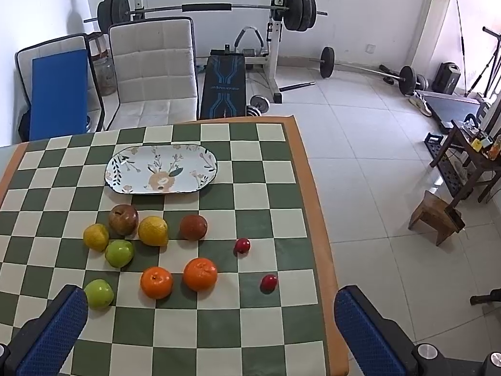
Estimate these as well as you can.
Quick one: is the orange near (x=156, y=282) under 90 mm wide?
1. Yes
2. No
1
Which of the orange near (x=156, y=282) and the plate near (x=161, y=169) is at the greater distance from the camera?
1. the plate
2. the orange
1
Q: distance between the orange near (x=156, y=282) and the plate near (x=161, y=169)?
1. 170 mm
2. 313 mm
2
